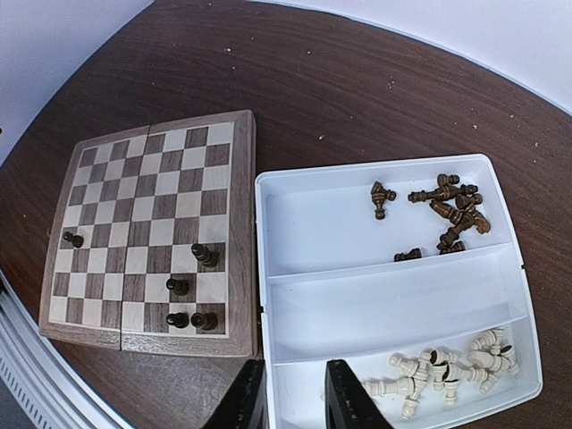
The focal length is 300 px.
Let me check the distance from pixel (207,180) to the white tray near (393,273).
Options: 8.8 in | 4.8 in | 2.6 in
8.8 in

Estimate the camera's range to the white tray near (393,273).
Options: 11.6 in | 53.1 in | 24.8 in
11.6 in

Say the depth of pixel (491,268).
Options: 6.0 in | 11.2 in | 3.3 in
11.2 in

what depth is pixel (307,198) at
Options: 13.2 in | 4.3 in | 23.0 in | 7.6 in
13.2 in

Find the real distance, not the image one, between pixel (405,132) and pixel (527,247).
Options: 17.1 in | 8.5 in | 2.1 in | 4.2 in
8.5 in

